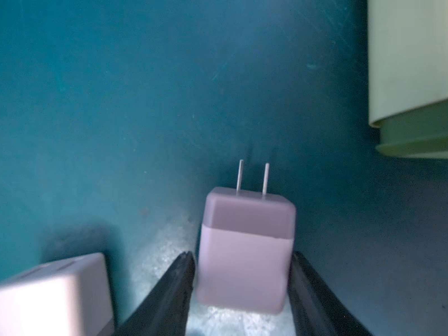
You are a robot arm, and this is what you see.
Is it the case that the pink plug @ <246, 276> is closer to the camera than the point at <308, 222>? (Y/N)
Y
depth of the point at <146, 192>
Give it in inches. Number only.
4.4
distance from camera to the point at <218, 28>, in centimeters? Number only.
11.4
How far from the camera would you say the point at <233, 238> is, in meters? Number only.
0.081
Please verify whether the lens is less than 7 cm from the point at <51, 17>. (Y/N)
N
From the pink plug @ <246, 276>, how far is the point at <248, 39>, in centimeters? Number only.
12.1
